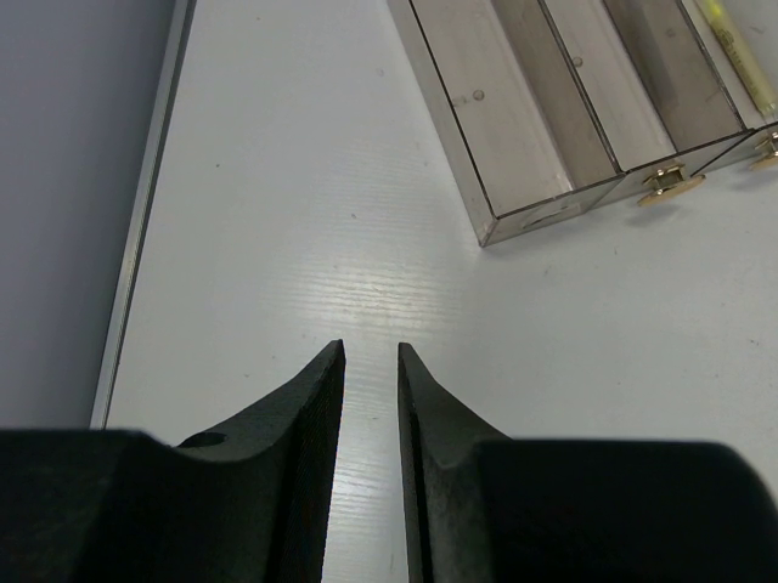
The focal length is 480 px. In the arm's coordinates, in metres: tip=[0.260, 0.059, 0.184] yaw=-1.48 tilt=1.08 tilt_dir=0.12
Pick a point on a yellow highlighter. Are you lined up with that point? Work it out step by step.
Yellow highlighter: pixel (738, 51)
Spot straight below the gripper: (393, 373)
Offset right in the image ~ 0.250 m
Offset up in the image ~ 0.233 m
Image right, in the arm's axes = (cos(yaw), sin(yaw)) = (cos(-1.48), sin(-1.48)) = (0.091, -0.996)
Image up, in the arm's axes = (-sin(yaw), cos(yaw)) = (0.996, 0.091)
Move = offset right * image right + offset up * image up = 0.250 * (0.091, -0.996) + 0.233 * (0.996, 0.091) = (0.255, -0.228) m
New position = tip + move = (0.260, 0.059) + (0.255, -0.228) = (0.515, -0.169) m
Length of the move = sqrt(0.255**2 + (-0.228)**2) = 0.342 m
Lined up (within 0.02 m)? 0.342 >= 0.02, so no
